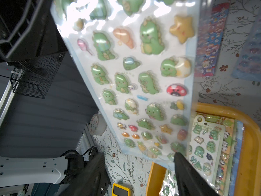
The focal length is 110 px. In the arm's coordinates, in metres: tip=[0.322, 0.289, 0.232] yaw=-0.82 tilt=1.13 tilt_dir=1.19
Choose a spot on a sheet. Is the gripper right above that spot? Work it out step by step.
Sheet: at (137, 68)
Where the gripper would land: (165, 159)
Offset right in the picture ≈ 0.031 m, after correcting for the viewing angle (in raw pixels, the point is left of the landing spot)
Offset up in the picture ≈ 0.052 m
Picture right, in the arm's axes = (cos(yaw), sin(yaw)) = (cos(-0.82), sin(-0.82)) = (0.682, -0.731)
Picture up, in the arm's axes = (-sin(yaw), cos(yaw)) = (0.731, 0.682)
Move = offset right × picture right + offset up × picture up = 0.031 × (0.682, -0.731) + 0.052 × (0.731, 0.682) = (0.059, 0.013) m
New position = tip + move = (0.322, 0.289) + (0.059, 0.013) = (0.381, 0.302) m
Length of the move = √(0.059² + 0.013²) = 0.060 m
Lined up (within 0.02 m)? 0.060 ≥ 0.02, so no
